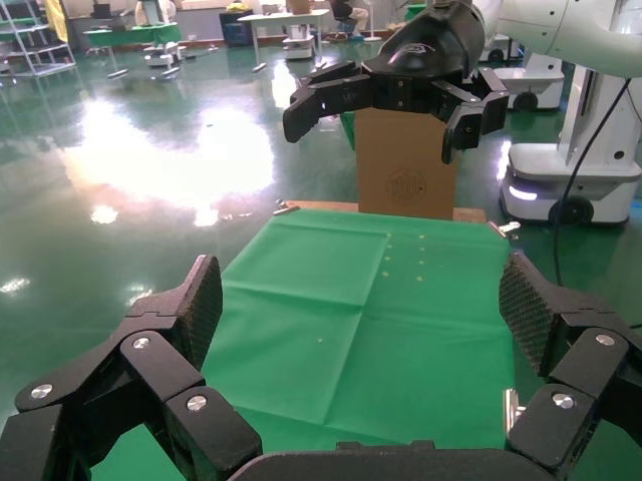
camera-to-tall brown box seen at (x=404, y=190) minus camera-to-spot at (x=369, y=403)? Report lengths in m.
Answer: 1.08
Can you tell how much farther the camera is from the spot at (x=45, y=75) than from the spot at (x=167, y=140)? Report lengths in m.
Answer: 1.89
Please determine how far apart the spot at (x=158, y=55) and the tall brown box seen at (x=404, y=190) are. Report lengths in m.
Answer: 4.67
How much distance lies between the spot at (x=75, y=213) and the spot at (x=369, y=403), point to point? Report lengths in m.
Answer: 2.43
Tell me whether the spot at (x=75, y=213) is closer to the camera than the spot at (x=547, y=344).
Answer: No
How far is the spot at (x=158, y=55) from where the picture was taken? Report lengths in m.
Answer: 5.29
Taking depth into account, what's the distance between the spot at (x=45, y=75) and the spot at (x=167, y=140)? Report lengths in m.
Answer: 3.08
